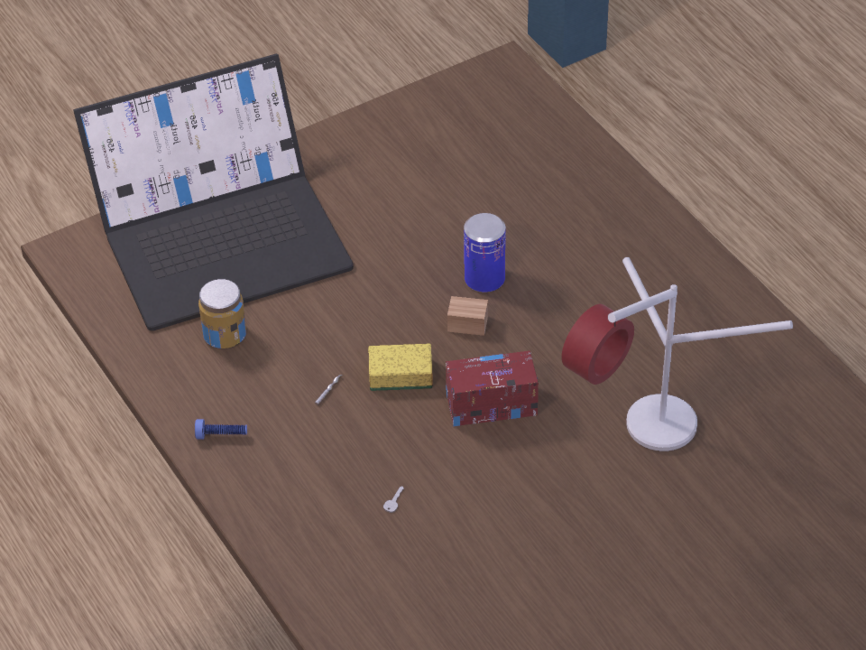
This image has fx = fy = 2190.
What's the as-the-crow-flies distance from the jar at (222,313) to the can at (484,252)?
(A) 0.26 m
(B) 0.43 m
B
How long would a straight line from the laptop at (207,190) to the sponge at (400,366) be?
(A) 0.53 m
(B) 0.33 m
A
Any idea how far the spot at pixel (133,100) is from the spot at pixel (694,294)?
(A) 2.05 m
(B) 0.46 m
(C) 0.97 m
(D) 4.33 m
C
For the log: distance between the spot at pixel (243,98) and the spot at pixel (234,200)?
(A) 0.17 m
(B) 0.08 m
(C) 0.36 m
A
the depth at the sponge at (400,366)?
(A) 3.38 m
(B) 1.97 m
A
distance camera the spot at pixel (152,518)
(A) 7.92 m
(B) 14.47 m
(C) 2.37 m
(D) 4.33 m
D
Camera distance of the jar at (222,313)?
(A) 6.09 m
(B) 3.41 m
B
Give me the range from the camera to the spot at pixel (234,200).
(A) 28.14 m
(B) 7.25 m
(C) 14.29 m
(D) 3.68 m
D
